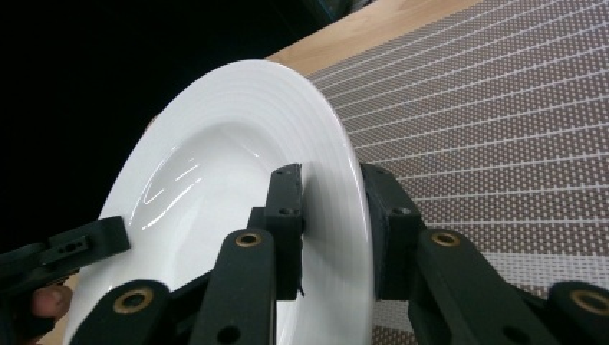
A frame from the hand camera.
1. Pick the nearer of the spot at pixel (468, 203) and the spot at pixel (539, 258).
The spot at pixel (539, 258).
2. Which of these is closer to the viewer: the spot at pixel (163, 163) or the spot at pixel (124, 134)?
The spot at pixel (163, 163).
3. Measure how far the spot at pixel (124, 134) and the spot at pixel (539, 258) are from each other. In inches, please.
~46.4 inches.
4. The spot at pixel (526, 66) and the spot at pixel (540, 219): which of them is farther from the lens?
The spot at pixel (526, 66).
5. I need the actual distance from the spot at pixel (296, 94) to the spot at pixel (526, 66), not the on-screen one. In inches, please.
~4.7 inches.
